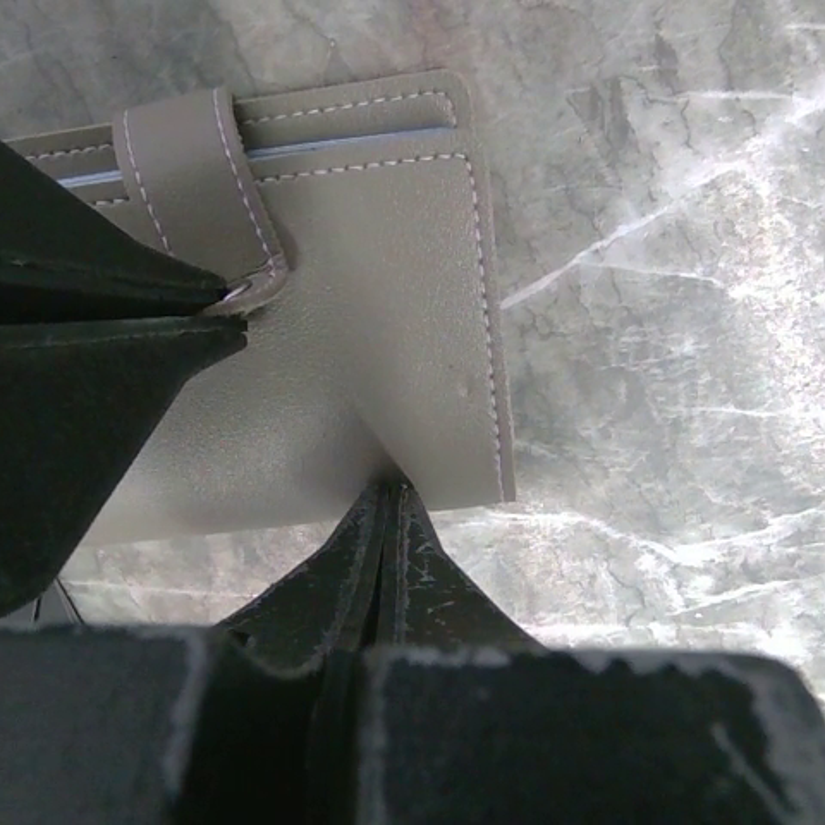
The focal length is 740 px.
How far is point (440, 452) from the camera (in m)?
0.147
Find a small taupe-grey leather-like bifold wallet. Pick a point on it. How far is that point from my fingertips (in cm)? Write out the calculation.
Where the fingertips would meet: at (393, 504), depth ≈ 14.9 cm
Small taupe-grey leather-like bifold wallet: at (306, 189), depth ≈ 13.1 cm
Forward = object depth - fingertip depth = 13.1 - 14.9 = -1.8 cm
Right of the fingertips ≈ -1.5 cm
Down from the fingertips ≈ -5.7 cm
Distance = sqrt(forward^2 + right^2 + down^2) = sqrt((-1.8)^2 + (-1.5)^2 + (-5.7)^2) = 6.2 cm
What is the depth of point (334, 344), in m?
0.139
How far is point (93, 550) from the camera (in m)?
0.170
